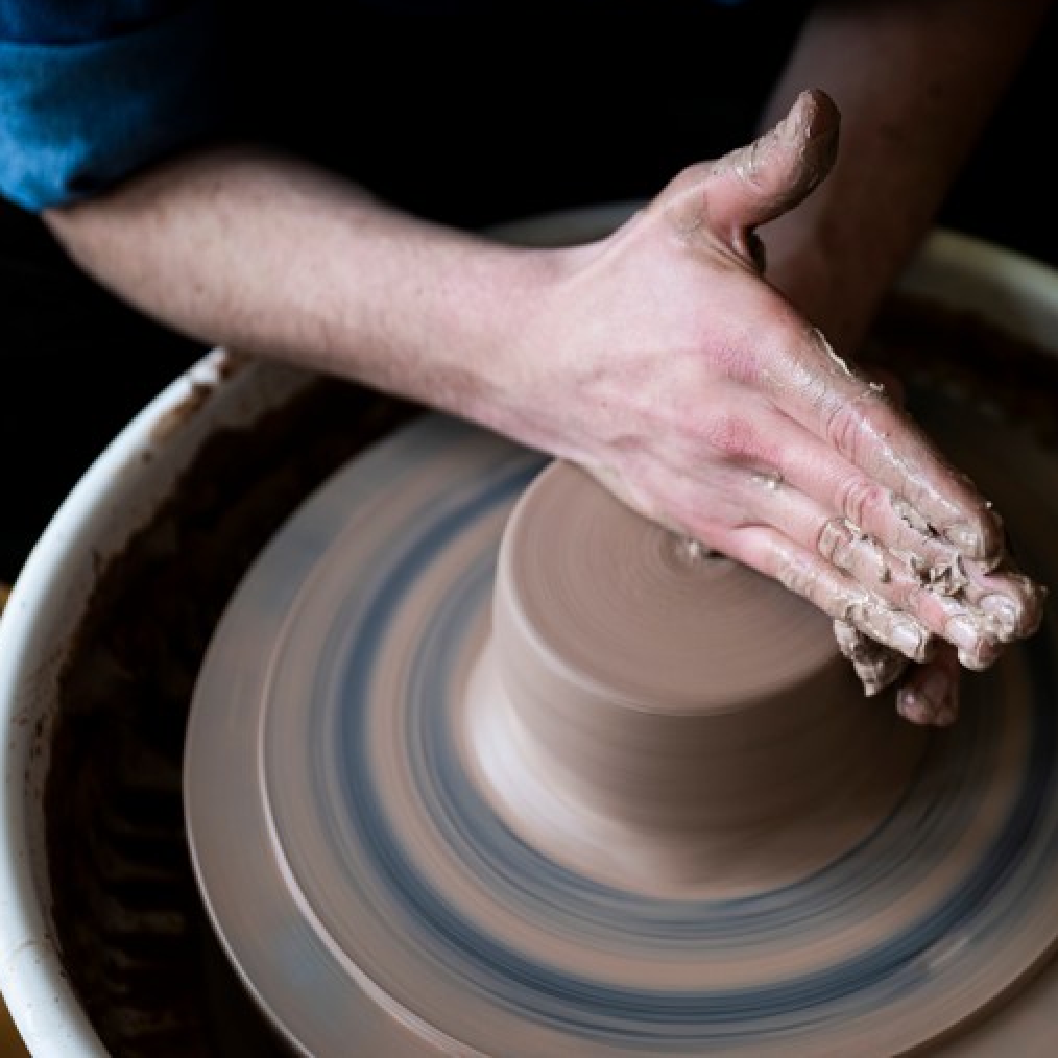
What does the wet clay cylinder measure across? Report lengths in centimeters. 14.0
